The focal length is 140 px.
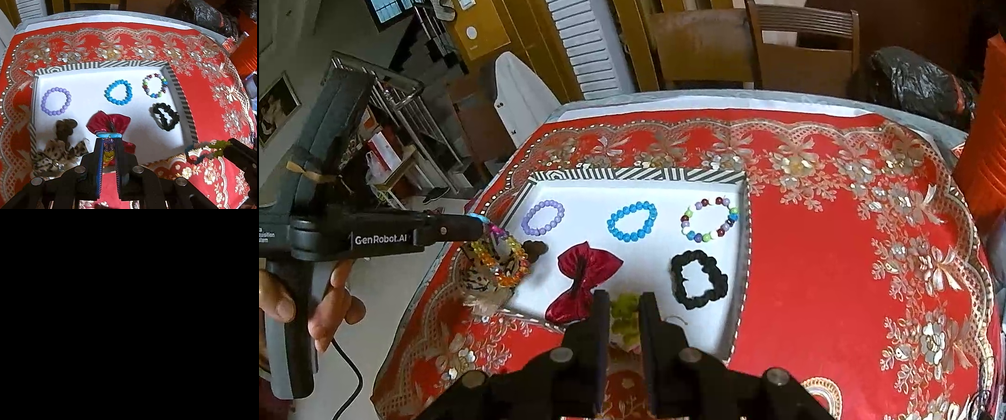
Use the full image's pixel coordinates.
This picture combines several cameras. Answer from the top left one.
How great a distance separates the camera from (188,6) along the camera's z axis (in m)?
0.668

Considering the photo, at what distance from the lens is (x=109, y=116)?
0.891 feet

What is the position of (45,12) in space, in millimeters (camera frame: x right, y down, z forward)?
(-629, -748, 796)

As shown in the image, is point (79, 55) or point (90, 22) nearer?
point (79, 55)

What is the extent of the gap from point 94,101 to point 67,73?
0.312 feet

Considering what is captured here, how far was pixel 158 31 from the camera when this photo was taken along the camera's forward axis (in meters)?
0.479

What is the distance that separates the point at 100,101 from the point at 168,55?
27.5 centimetres

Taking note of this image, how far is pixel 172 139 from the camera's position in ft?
0.982

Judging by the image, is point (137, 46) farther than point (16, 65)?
Yes

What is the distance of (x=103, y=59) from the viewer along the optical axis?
13.94 inches

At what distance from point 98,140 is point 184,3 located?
0.972 metres

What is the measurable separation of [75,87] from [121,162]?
250 mm

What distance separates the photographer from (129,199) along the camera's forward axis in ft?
0.215

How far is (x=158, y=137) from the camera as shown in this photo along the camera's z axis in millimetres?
294

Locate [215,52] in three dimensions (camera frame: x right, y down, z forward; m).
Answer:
(0.378, -0.218, 0.486)

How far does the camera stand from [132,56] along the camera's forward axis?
1.247 ft

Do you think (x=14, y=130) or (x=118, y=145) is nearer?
(x=118, y=145)
